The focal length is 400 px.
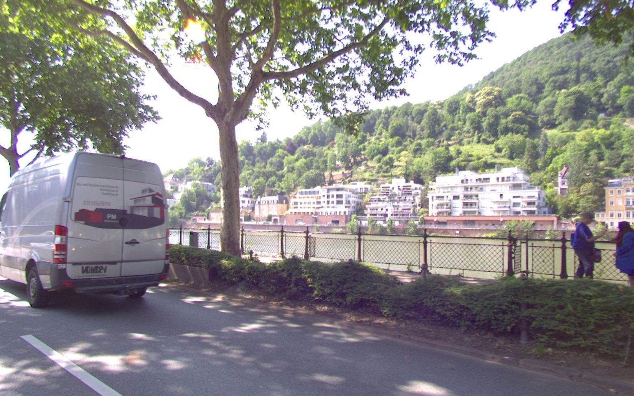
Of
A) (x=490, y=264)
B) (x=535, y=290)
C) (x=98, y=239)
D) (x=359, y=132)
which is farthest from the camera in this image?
(x=359, y=132)

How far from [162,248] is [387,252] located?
7909 mm

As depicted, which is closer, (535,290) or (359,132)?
(535,290)

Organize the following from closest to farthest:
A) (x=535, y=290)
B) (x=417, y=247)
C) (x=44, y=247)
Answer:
(x=44, y=247) → (x=535, y=290) → (x=417, y=247)

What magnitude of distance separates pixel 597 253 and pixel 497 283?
7.29 feet

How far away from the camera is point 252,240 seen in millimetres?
17425

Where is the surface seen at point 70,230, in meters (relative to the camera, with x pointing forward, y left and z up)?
(5.50, 3.50, -0.45)

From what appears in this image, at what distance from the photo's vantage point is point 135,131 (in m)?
30.1

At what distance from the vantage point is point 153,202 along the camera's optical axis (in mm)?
6299

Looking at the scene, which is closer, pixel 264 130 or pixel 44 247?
pixel 44 247

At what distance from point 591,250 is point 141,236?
9394 mm

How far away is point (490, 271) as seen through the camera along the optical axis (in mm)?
10723

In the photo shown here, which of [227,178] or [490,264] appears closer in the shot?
[490,264]

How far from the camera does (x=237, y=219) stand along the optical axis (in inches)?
480

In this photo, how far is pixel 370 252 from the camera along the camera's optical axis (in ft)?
42.4

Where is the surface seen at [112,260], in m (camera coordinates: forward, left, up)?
(5.70, 3.00, -0.89)

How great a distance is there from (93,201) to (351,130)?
48.6 ft

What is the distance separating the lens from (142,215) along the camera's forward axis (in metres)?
6.12

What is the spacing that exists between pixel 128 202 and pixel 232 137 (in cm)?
652

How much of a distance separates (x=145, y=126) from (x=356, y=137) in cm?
1900

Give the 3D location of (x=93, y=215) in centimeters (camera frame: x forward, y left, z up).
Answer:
(556, 320, -25)

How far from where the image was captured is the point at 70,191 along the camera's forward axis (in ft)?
18.8

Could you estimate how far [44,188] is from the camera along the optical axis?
659cm
